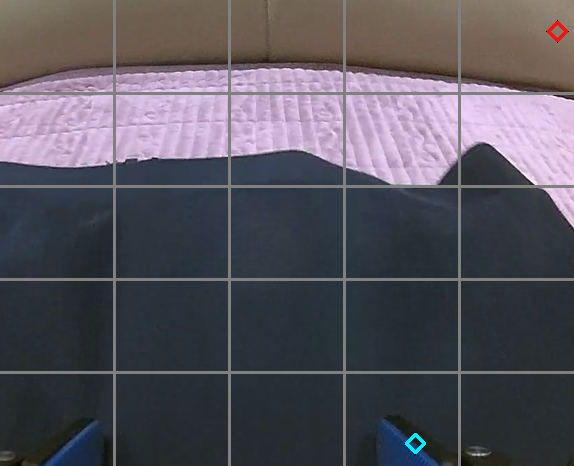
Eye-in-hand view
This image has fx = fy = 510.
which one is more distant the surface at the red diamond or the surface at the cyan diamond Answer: the surface at the red diamond
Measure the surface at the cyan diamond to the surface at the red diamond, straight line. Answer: about 0.560 metres
